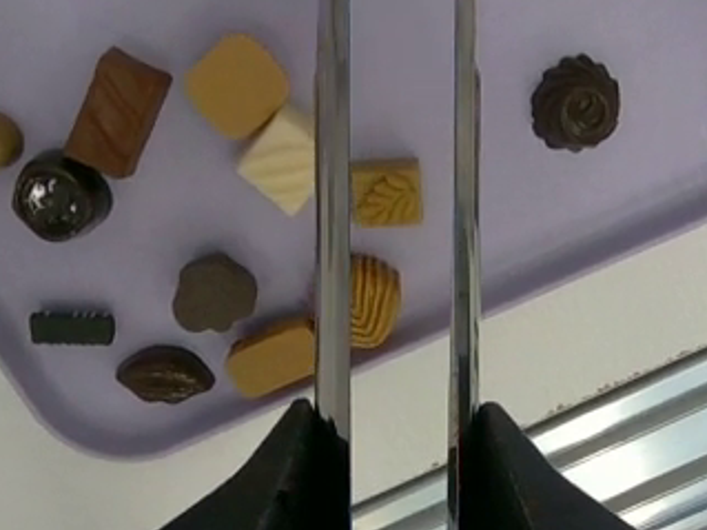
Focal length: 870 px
how wide the brown block at (127, 96) is? Roughly is fine.
2 centimetres
How long do you think the dark brown chocolate at (160, 373) is? Roughly is fine.
3 centimetres
Quick one: is the dark brown chocolate at (160, 373) under 3 centimetres wide? Reply YES or NO.
YES
For my depth test, please say which of the brown block at (127, 96) and the dark brown chocolate at (160, 373) is the farther object.
The dark brown chocolate
how far between the brown block at (127, 96) and the dark brown chocolate at (160, 373)
Roughly is fine.
9 centimetres
How long is the brown block at (127, 96) in actual size? Roughly is fine.
3 centimetres
